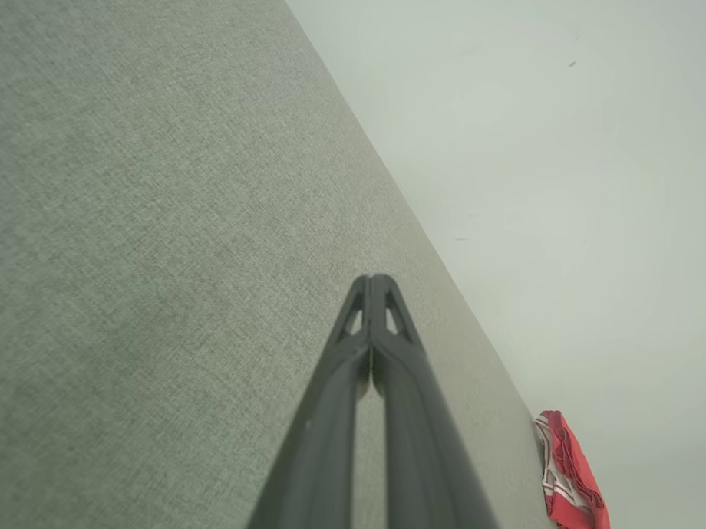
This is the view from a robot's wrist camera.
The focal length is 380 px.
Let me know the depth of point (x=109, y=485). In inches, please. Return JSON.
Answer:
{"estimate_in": 4.6}
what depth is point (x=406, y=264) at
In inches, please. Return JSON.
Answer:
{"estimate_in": 14.1}
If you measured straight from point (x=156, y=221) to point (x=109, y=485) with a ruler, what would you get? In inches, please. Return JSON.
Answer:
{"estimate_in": 3.9}
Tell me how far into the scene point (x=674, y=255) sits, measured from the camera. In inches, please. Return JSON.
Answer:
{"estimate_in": 23.2}
